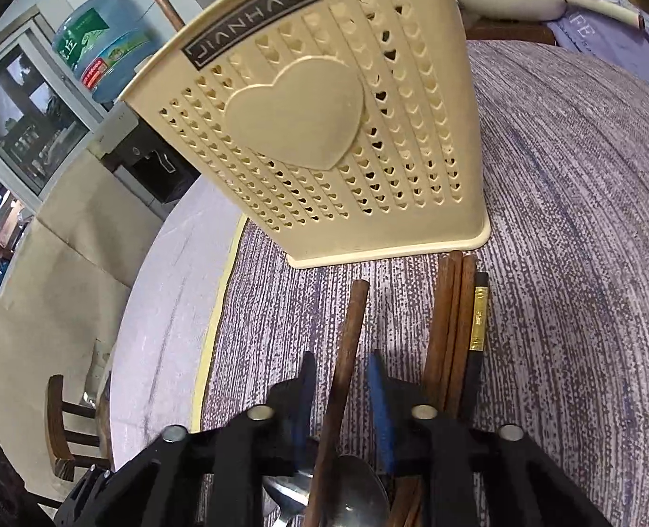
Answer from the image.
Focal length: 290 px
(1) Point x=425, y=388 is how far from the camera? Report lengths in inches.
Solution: Point x=425, y=388 sits about 4.4 in away.
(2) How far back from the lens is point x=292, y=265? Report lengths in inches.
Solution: Around 7.8 in.
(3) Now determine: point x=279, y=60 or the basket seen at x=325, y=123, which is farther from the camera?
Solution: It would be the basket seen at x=325, y=123.
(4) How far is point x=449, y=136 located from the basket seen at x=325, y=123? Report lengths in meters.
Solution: Straight line: 0.047 m.
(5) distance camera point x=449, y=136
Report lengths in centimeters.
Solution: Roughly 9.5 cm.
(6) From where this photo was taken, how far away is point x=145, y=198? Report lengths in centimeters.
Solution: Looks like 93.6 cm.
